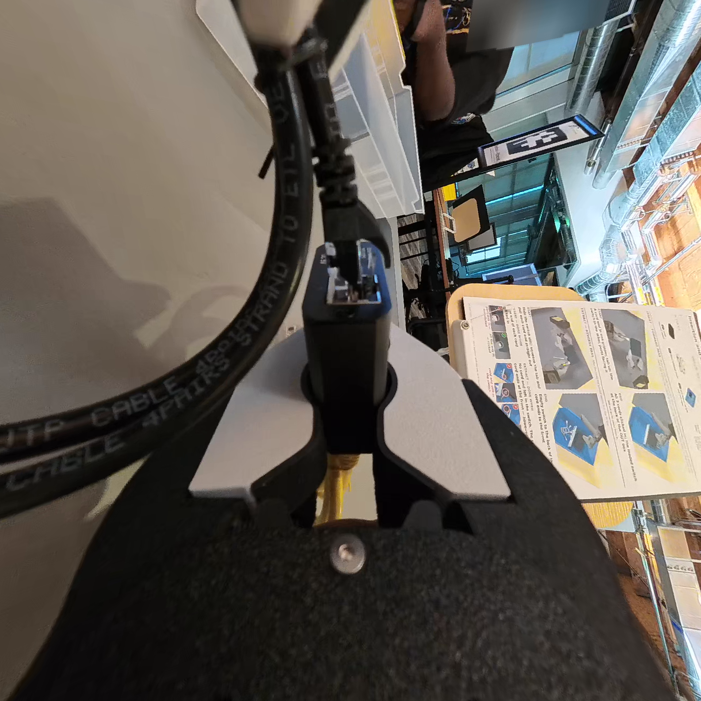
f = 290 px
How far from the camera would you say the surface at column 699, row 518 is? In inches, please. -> 151.7 inches.
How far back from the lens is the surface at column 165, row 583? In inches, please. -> 1.8 inches.
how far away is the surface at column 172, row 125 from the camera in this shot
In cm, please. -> 17.0 centimetres.
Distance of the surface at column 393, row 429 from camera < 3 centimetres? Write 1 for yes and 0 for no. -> 0
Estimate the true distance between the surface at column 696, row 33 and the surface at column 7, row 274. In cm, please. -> 488.2 centimetres.
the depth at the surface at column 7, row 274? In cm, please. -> 10.1 centimetres.
